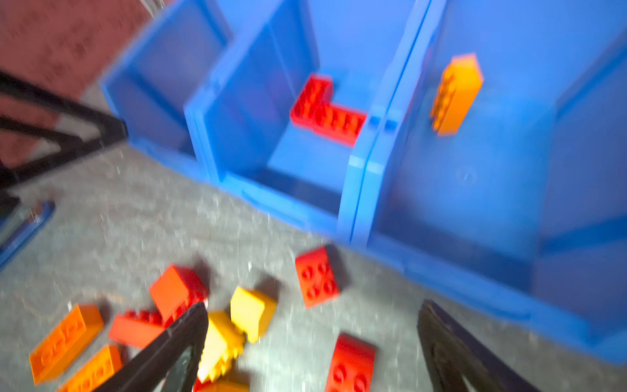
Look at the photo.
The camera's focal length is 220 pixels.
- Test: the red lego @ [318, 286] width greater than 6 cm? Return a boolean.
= False
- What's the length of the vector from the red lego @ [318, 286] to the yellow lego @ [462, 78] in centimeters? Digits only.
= 21.3
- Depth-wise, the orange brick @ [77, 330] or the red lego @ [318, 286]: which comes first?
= red lego
